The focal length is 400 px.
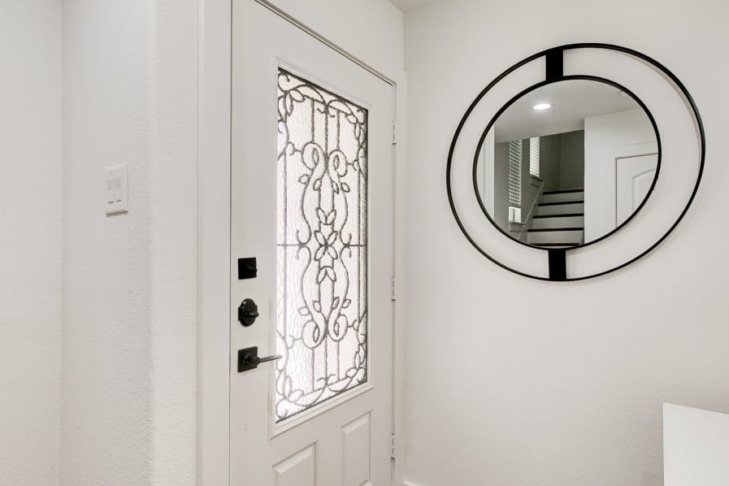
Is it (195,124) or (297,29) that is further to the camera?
(297,29)

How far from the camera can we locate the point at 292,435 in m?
1.39

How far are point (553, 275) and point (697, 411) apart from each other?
0.60 meters

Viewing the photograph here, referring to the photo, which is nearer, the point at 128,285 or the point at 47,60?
the point at 128,285

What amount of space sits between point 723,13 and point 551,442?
5.45 ft

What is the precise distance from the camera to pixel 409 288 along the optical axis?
200 cm

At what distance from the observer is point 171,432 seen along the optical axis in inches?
40.5

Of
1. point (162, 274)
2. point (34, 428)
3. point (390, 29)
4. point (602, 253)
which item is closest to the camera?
point (162, 274)

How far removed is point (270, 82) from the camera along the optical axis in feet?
4.34

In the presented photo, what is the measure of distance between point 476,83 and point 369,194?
27.4 inches

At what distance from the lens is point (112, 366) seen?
111 centimetres

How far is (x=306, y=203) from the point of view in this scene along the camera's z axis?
150 centimetres

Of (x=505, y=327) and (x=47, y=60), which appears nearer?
(x=47, y=60)

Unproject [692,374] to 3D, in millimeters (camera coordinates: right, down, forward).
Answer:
(1121, 449, 1407)

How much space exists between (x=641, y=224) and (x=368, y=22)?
1365 millimetres

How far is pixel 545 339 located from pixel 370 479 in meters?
0.97

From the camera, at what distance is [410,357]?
6.58 ft

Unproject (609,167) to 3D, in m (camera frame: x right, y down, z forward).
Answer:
(0.92, -0.29, 1.55)

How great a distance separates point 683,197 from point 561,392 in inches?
33.3

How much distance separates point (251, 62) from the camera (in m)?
1.26

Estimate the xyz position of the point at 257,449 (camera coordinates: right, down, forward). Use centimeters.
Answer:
(-34, 65, 127)

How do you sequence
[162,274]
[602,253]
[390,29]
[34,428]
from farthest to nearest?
[390,29], [602,253], [34,428], [162,274]

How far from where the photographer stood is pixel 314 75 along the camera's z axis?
4.90 feet
